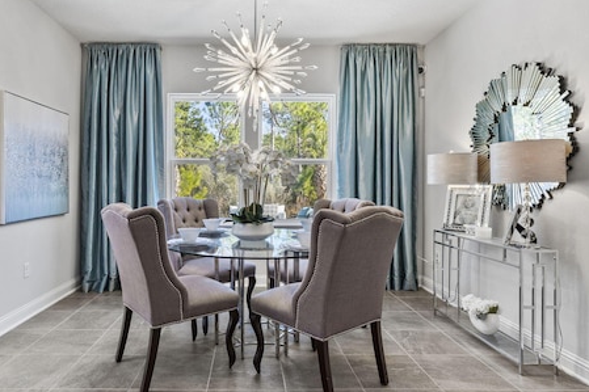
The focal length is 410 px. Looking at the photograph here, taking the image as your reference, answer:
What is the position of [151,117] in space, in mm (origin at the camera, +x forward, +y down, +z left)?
(4124, -824, 1501)

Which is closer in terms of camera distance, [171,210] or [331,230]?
[331,230]

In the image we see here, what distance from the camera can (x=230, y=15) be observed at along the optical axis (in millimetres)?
3562

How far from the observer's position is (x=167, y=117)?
4317 mm

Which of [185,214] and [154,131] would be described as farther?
[154,131]

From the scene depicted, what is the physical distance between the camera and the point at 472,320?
3.02 metres

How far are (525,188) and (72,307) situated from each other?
3.61 metres

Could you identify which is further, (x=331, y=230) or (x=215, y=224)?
(x=215, y=224)

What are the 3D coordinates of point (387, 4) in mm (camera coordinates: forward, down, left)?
(3501, -1596, -759)

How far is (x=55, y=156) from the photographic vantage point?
3.52 m

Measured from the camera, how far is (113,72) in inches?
161

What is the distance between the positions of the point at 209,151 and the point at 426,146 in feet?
7.61

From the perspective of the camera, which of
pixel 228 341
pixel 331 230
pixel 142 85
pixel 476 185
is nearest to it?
pixel 331 230

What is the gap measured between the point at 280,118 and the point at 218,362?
2.76 meters

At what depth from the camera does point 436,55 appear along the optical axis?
4311mm

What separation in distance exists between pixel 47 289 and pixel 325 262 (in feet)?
9.39

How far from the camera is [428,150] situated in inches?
176

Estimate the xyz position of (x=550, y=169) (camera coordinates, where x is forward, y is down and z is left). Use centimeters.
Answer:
(239, -14, -137)

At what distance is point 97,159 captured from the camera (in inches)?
160

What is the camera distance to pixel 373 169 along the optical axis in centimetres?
440

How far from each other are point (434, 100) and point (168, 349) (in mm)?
3447

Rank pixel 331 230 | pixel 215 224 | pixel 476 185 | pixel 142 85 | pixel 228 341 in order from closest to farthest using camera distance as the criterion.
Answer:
pixel 331 230
pixel 228 341
pixel 215 224
pixel 476 185
pixel 142 85

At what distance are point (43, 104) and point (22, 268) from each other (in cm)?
141
